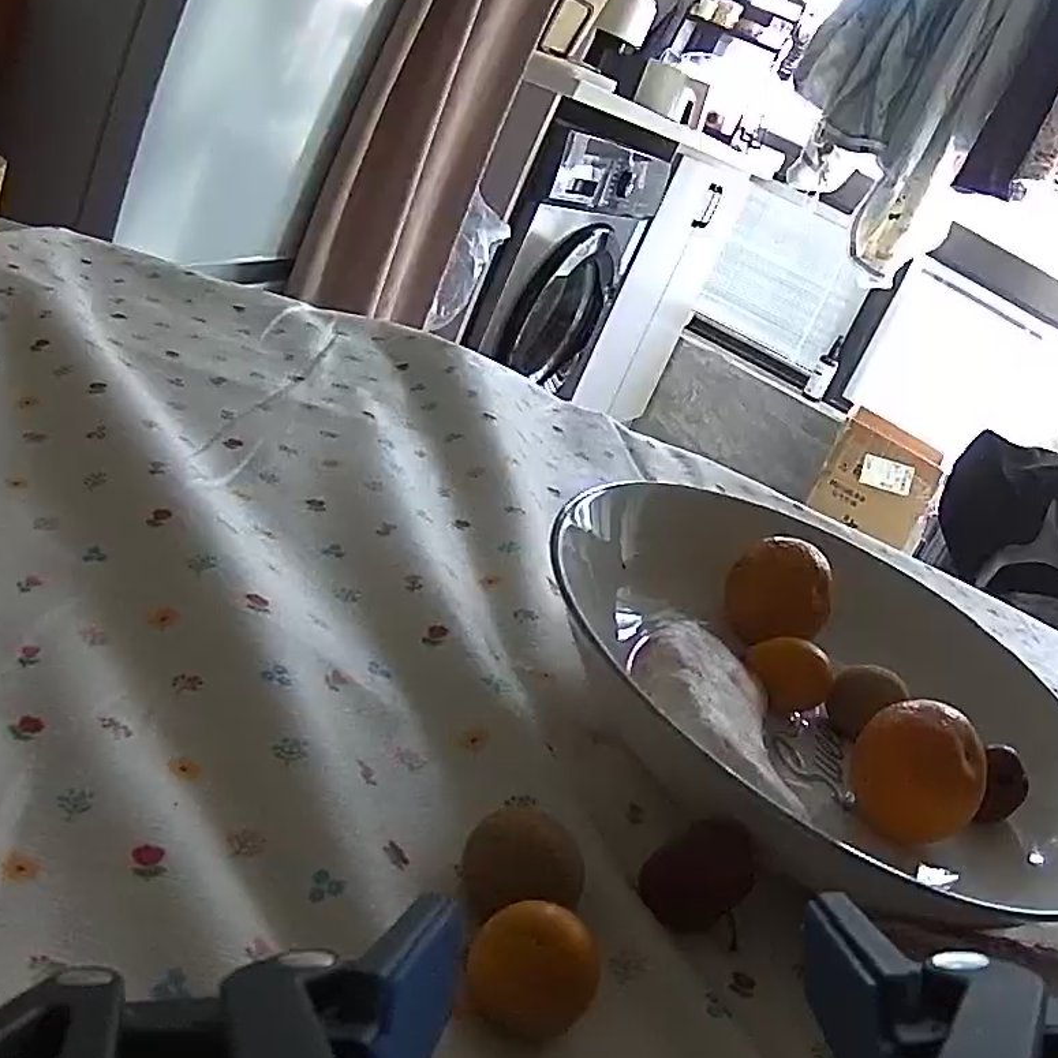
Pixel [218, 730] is 0.000 m above the table.
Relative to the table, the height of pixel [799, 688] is 0.016 m.
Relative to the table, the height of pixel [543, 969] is 0.015 m.
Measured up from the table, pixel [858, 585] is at 0.028 m.
